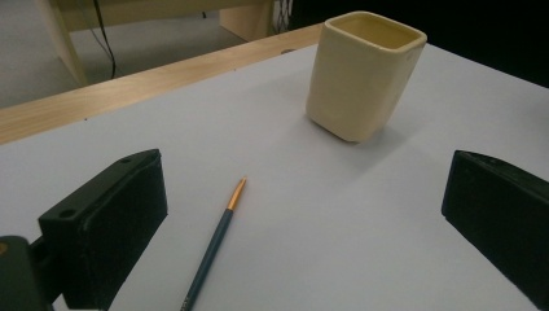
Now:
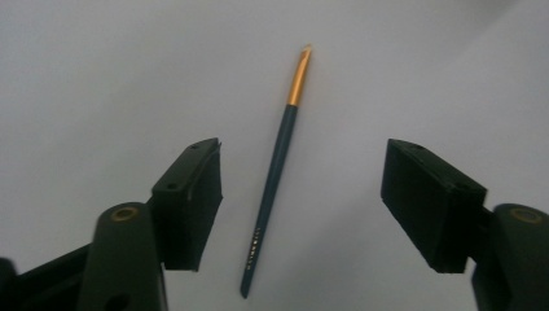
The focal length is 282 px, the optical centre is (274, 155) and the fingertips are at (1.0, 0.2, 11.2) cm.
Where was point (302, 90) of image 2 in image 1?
[238, 201]
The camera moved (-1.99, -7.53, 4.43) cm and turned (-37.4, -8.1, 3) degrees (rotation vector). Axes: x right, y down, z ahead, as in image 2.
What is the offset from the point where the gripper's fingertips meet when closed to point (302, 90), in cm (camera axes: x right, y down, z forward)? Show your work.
Same point in image 1: (238, 201)
Lens distortion: small
Corrected for the turn = (238, 201) rotated by (37.4, 8.1, -3) degrees = (275, 5)
Parallax in y = 5 − 90 = -85 px
Pixels from centre = 5 − 155 = -150 px
Depth = (focal length × move down − pixels from centre × move ahead) / parallax = (282 × (-7.53) − (-150) × 4.43) / (-85) = (-2123.46 − (-664.5)) / (-85) = -1458.96 / (-85) = 17.2 cm
Right of the camera = (x − centre x) × depth / focal length = (302 − 274) × 17.2 / 282 = 1.7 cm
Down from the camera = (y − centre y) × depth / focal length = (90 − 155) × 17.2 / 282 = -4.0 cm
From the fingertips = (right, down, depth) − fingertips = (1.7, -4.0, 17.2) − (1.0, 0.2, 11.2) = (0.7, -4.2, 6.0) cm
If I closed now, would that point be between the fingertips? no
